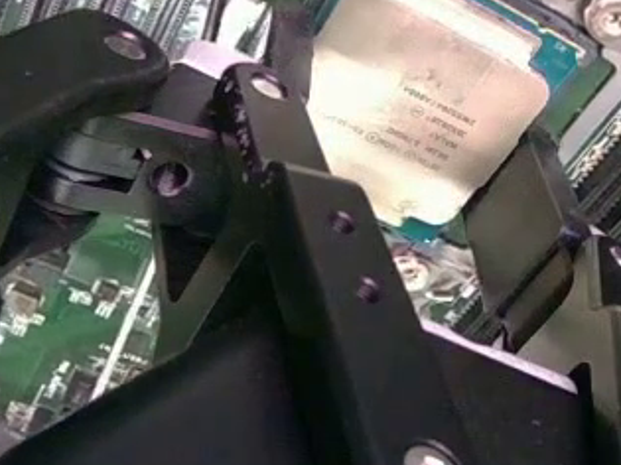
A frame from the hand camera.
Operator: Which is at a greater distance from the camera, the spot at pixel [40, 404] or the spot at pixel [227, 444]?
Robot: The spot at pixel [40, 404].
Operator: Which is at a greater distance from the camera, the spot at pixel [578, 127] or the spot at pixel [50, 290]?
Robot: The spot at pixel [50, 290].
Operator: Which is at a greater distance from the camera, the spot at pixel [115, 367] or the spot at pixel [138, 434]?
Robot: The spot at pixel [115, 367].
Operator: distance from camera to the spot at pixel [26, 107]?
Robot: 3.4 in.
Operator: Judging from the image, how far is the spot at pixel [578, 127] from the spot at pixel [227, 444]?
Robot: 4.4 in.
